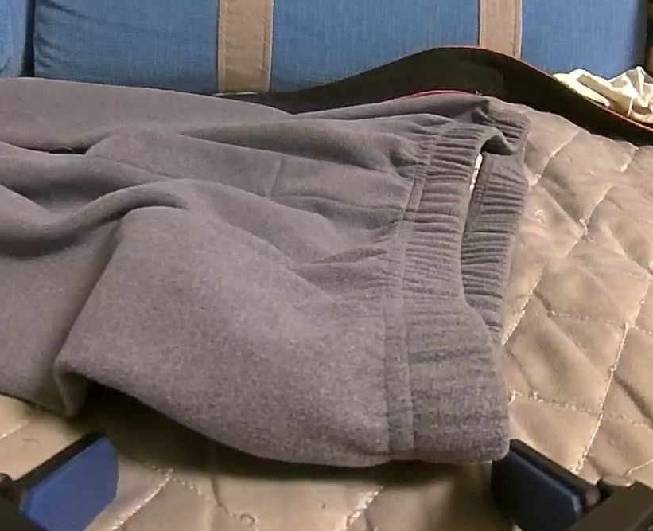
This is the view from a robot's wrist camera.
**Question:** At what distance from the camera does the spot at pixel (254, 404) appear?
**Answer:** 14.7 centimeters.

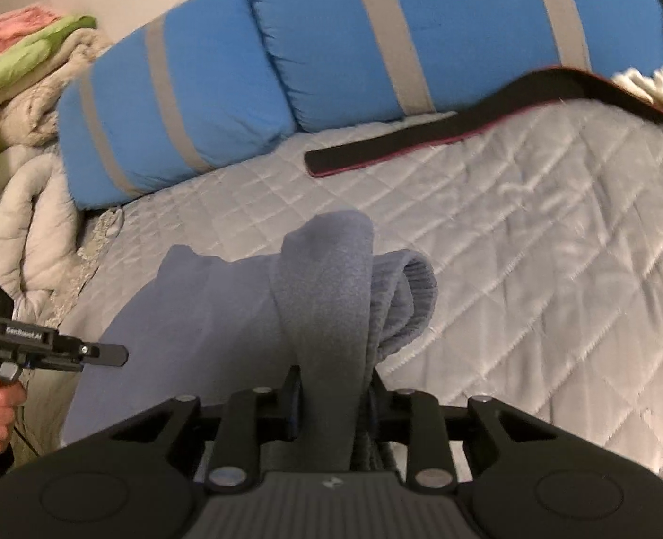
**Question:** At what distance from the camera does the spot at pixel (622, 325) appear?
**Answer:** 16.3 centimeters.

